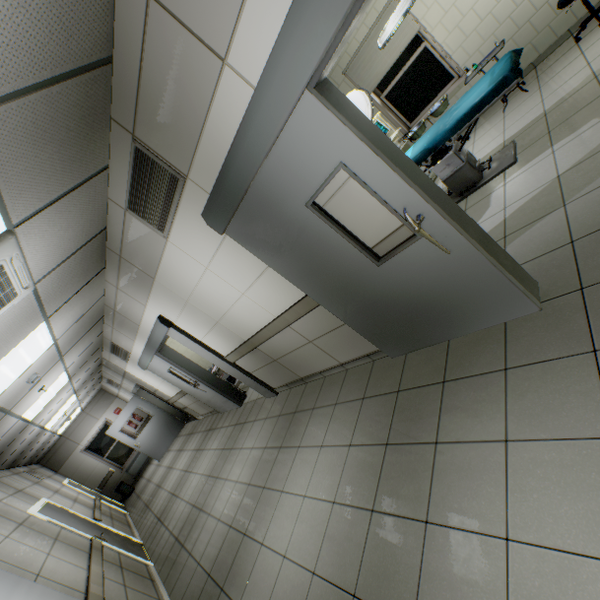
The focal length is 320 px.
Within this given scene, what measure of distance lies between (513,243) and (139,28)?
10.7ft

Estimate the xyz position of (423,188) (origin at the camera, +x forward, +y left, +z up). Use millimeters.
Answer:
(1997, -786, 709)

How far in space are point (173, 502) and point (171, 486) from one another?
111 centimetres

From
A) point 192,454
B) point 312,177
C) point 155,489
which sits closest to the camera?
point 312,177

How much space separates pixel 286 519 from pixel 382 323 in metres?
2.18

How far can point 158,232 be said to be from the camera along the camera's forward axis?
11.1 feet

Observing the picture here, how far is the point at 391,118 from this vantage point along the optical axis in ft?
20.5

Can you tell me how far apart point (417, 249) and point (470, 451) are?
1.37 m

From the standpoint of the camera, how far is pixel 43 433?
850 centimetres

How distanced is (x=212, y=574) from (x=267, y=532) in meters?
1.10

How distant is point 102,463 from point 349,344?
13.2 meters

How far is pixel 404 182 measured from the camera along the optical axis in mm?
1900

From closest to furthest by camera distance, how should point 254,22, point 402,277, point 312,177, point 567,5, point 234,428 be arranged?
point 254,22
point 312,177
point 402,277
point 567,5
point 234,428

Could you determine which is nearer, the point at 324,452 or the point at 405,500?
the point at 405,500

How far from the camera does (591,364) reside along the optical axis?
5.66 feet

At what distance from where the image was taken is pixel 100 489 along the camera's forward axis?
1187cm

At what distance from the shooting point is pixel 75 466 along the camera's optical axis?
11797 mm

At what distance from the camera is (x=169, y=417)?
11.1 m

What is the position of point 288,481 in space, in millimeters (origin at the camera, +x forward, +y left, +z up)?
(3546, 130, -2039)

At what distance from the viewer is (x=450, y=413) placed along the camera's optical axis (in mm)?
2297

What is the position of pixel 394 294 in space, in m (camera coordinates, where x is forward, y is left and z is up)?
(2.62, -0.79, 0.05)

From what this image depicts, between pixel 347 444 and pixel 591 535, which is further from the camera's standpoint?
pixel 347 444

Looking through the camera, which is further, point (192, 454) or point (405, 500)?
point (192, 454)
